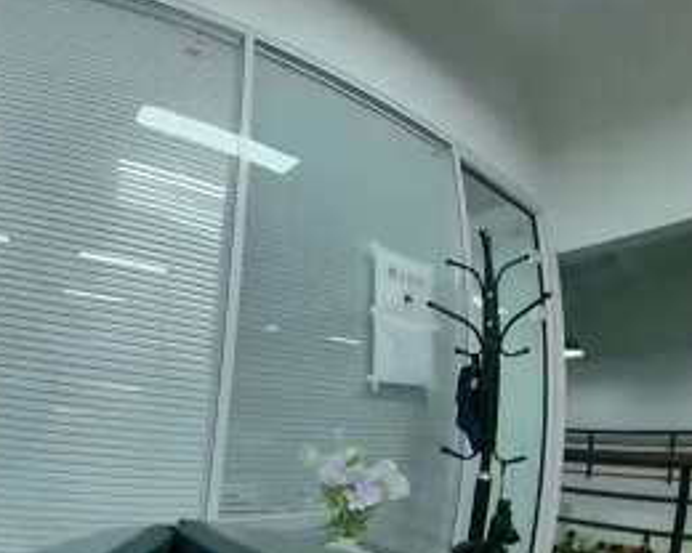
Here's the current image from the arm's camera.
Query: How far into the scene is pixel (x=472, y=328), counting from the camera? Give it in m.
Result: 1.367 m.
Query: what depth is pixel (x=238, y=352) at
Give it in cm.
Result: Its depth is about 103.3 cm.
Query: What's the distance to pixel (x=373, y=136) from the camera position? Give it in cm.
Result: Approximately 160.9 cm.
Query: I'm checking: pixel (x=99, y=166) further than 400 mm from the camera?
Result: yes
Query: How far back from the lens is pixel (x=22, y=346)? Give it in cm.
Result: Approximately 66.4 cm.
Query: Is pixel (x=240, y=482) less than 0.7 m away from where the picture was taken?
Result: no
